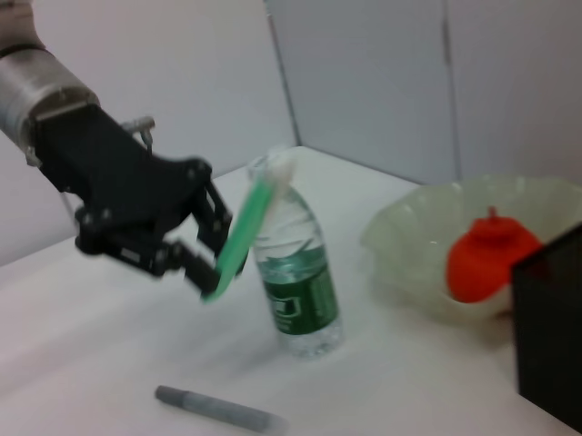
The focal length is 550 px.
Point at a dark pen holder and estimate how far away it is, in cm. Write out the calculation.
Pixel: (536, 322)
Edges: (547, 246), (547, 411)
Apparent size = 411 − 246 = 165 px
Actual size ≈ 11.2 cm
Depth = focal length × actual size / apparent size = 550 × 11.2 / 165 = 37.3 cm
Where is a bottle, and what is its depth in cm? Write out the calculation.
Pixel: (289, 247)
Edges: (264, 283), (327, 264)
Apparent size = √((327 − 264)² + (283 − 264)²) = 66 px
Actual size ≈ 5.5 cm
Depth = focal length × actual size / apparent size = 550 × 5.5 / 66 = 45.8 cm
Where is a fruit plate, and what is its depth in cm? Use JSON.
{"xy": [411, 235], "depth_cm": 57.3}
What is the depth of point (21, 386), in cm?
53.9
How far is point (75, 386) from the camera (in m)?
0.519
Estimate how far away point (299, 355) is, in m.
0.482
